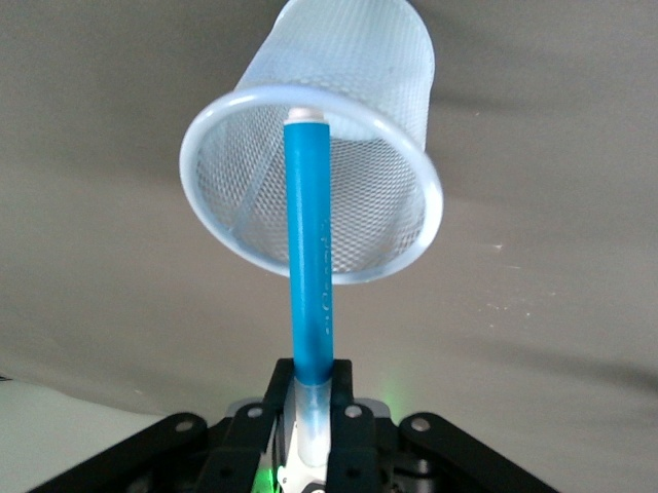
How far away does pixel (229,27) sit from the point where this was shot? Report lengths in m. About 0.195 metres
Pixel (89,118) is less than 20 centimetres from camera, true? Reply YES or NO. NO
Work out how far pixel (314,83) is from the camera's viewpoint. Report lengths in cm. About 10.9 centimetres
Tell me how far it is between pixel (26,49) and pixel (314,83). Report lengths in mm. About 220 millimetres
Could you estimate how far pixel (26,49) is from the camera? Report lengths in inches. About 9.0 inches
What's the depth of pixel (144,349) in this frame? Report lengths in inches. About 21.8 inches
